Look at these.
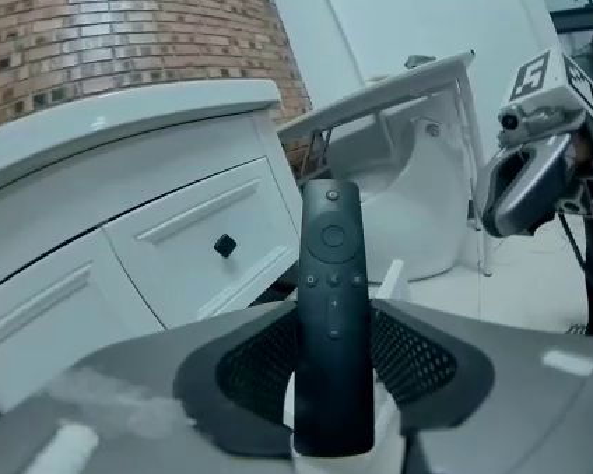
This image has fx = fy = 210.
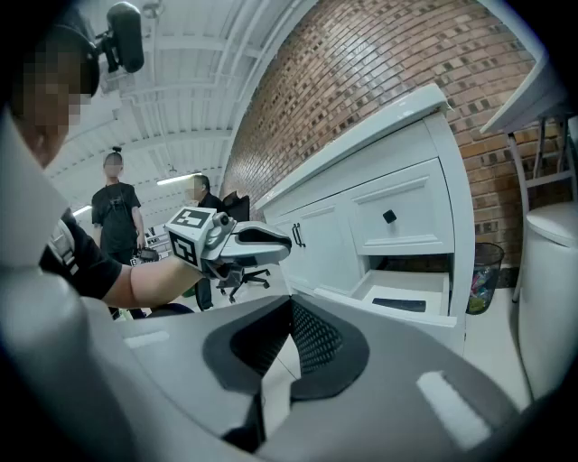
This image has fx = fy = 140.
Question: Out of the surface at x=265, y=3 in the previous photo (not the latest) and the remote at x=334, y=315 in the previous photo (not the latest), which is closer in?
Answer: remote at x=334, y=315 in the previous photo (not the latest)

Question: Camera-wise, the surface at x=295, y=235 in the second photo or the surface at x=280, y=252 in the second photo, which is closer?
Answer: surface at x=280, y=252 in the second photo

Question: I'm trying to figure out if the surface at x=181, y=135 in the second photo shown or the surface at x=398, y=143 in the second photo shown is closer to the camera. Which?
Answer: surface at x=398, y=143 in the second photo shown

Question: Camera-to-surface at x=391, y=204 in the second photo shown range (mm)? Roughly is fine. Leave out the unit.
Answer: 308

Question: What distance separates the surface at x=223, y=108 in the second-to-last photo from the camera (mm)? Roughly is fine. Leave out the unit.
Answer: 300

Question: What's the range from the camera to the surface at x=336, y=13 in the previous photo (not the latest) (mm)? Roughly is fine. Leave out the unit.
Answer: 718

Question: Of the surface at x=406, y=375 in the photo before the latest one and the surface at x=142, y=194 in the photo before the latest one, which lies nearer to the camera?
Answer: surface at x=406, y=375 in the photo before the latest one

